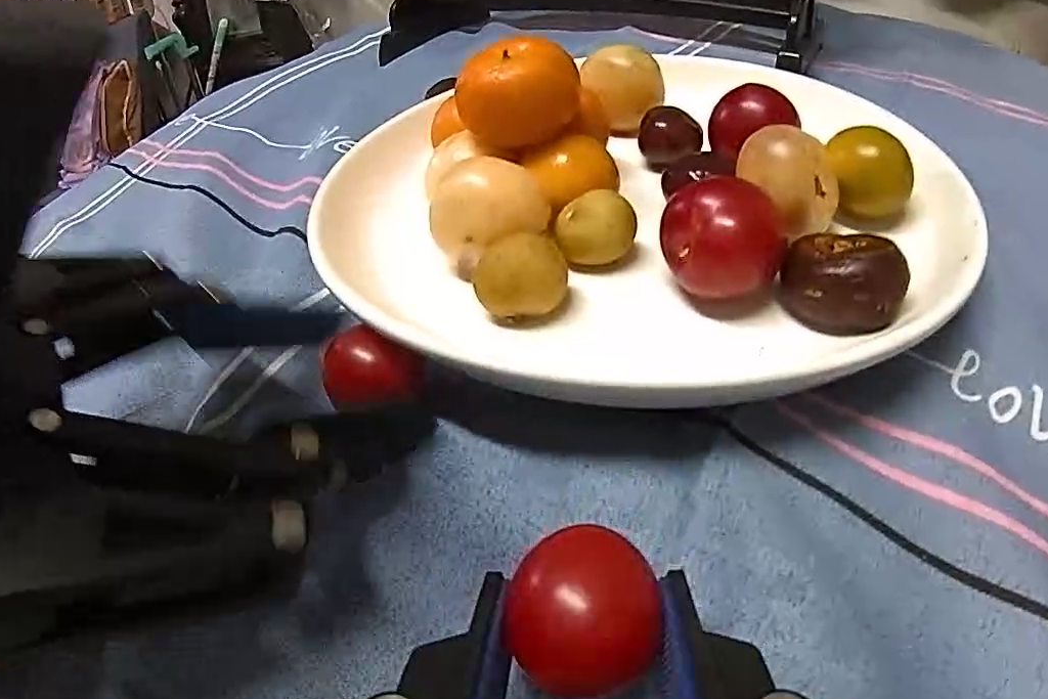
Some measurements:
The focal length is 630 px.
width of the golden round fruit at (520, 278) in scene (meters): 0.03
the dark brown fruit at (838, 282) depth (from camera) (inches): 7
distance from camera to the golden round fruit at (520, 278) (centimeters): 18
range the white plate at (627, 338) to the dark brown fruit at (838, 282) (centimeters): 7
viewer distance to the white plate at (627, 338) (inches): 7
